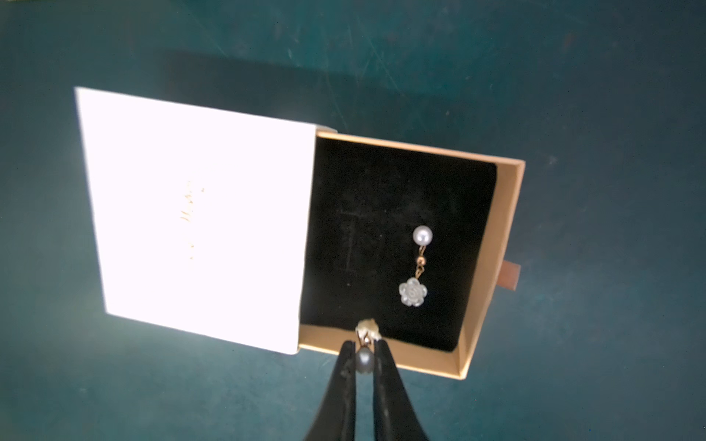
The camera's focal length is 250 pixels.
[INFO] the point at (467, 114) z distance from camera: 5 inches.
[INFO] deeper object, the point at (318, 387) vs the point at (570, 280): The point at (318, 387).
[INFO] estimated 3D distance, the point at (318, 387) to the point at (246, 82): 7 inches.
